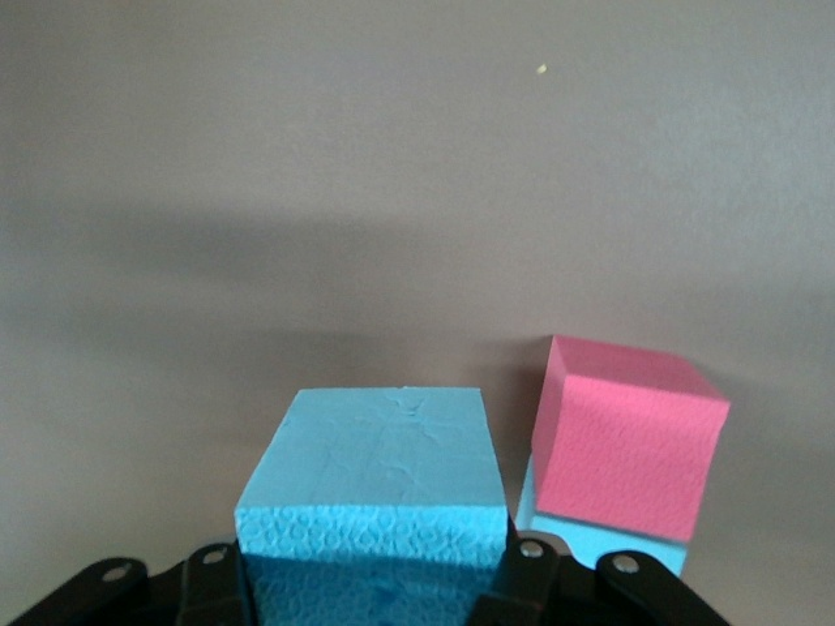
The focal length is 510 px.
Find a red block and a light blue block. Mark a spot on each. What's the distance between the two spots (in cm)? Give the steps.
Red block: at (630, 420), depth: about 18.8 cm
Light blue block: at (372, 509), depth: about 10.5 cm
Gap across the image: about 8.9 cm
Depth gap = 18.8 - 10.5 = 8.3 cm
Distance = sqrt(gap across the image^2 + depth gap^2) = sqrt(8.9^2 + 8.3^2) = 12.2 cm
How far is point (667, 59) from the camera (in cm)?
21.2
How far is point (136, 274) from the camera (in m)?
0.288
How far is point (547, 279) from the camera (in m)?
0.242
